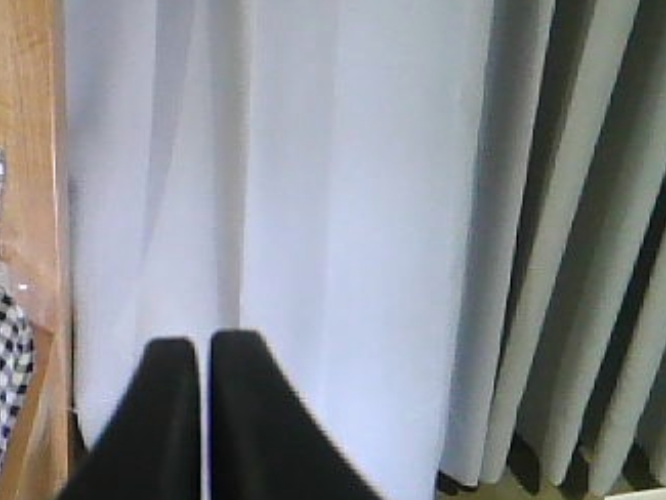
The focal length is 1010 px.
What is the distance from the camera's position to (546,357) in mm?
1356

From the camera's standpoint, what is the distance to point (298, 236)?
101.5cm

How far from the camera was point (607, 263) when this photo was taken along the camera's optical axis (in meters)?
1.242

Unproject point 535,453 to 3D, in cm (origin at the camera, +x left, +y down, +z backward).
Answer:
(-26.4, 26.8, -144.2)

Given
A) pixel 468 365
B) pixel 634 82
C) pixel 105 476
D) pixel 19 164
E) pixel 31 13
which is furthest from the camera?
pixel 468 365

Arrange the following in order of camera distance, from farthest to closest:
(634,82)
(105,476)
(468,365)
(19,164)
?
(468,365) > (634,82) > (19,164) > (105,476)

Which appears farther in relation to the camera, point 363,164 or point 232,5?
point 363,164

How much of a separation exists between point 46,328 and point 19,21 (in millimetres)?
309

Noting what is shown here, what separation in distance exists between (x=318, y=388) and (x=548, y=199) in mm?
329

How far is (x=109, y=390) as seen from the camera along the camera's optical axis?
106.2 centimetres

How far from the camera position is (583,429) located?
1.420 metres

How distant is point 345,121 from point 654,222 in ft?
1.439

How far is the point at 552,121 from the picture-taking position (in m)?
1.143

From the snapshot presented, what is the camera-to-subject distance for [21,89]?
830mm

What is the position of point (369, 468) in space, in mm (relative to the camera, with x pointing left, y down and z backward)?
(-37, 235, -1151)

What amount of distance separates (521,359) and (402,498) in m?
0.241

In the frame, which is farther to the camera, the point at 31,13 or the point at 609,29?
the point at 609,29

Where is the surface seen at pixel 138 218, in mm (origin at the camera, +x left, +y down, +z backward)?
(196, -31, -1016)

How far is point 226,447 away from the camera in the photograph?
97 mm

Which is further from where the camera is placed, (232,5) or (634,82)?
(634,82)

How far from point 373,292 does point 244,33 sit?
318mm

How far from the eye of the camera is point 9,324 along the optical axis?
84.8 centimetres

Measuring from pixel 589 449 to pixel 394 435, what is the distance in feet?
1.253
